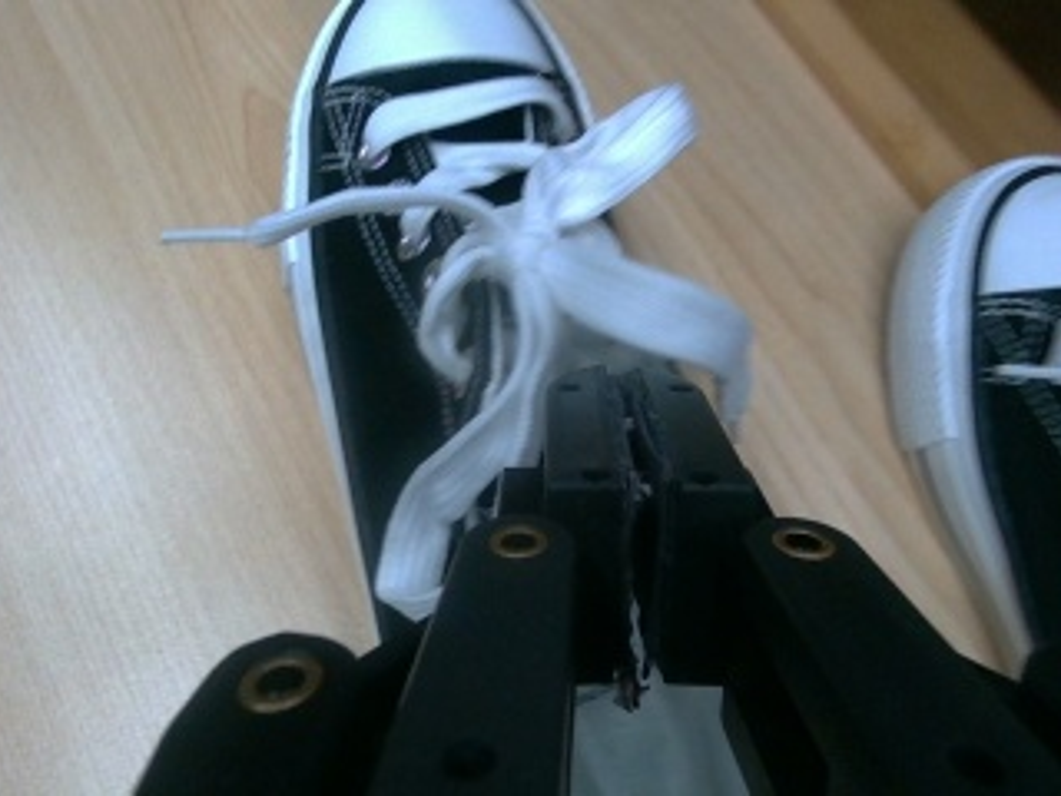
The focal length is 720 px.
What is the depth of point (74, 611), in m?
0.17
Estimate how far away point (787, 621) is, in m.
0.06
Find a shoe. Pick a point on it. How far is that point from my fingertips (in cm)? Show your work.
Where the fingertips would meet: pixel (602, 439), depth ≈ 11.2 cm
Shoe: pixel (472, 290), depth ≈ 12.1 cm
Ahead = object depth - fingertip depth = 12.1 - 11.2 = 0.9 cm
Right of the fingertips ≈ -2.1 cm
Down from the fingertips ≈ -2.5 cm
Straight-line distance = √(ahead² + right² + down²) = √(0.9² + (-2.1)² + (-2.5)²) = 3.4 cm
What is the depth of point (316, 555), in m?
0.18
